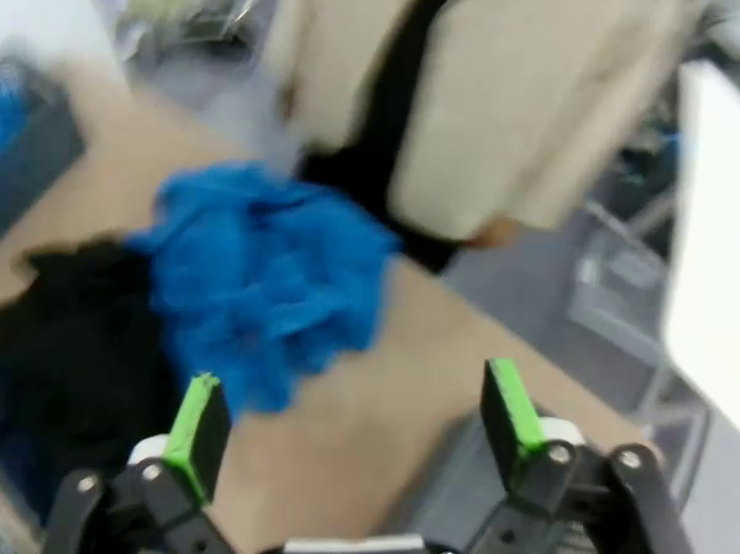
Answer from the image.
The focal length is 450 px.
sensor-to-point at (718, 333) distance - 25 inches
distance camera to the point at (373, 513) - 17 inches
the point at (529, 114) range from camera - 20 inches
